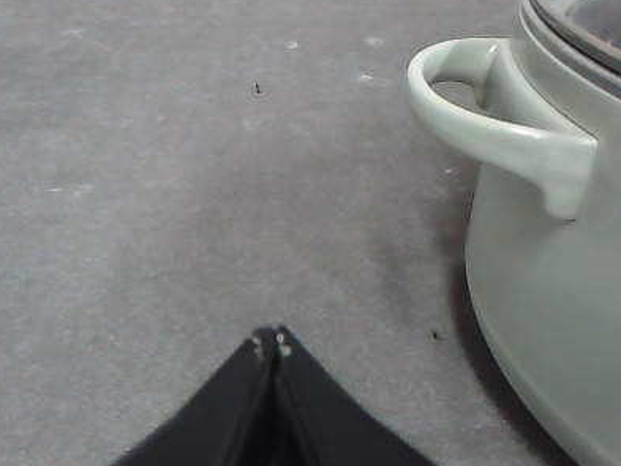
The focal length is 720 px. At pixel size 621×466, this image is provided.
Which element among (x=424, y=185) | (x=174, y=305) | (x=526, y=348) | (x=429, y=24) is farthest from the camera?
(x=429, y=24)

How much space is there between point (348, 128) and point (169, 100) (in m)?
0.131

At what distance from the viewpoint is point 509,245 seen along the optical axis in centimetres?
23.5

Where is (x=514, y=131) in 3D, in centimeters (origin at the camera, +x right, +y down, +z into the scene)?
(5.3, -2.7, 19.0)

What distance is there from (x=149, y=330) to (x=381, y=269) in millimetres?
111

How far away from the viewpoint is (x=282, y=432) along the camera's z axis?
108 mm

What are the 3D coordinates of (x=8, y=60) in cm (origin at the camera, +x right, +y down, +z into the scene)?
(-24.3, -13.9, 56.4)

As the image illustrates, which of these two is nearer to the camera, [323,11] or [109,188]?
[109,188]

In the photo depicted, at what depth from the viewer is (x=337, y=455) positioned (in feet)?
0.283

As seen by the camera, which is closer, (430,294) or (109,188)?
(430,294)

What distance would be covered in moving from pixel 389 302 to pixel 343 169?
4.55 inches

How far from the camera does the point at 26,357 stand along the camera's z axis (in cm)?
29.6

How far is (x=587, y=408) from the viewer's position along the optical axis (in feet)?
0.704

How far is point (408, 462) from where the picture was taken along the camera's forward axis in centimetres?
8.6

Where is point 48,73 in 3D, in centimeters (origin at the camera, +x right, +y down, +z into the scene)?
(-20.2, -12.3, 54.0)

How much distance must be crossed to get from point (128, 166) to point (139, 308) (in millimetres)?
130

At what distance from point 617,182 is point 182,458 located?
0.140 m

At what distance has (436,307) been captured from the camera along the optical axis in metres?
0.320

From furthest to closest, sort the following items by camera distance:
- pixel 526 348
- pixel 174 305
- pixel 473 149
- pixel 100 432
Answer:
pixel 174 305 > pixel 100 432 > pixel 526 348 > pixel 473 149

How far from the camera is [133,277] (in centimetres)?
33.8

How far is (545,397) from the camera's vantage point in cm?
23.0

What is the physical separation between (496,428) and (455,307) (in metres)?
0.065

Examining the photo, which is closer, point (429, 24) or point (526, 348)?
point (526, 348)
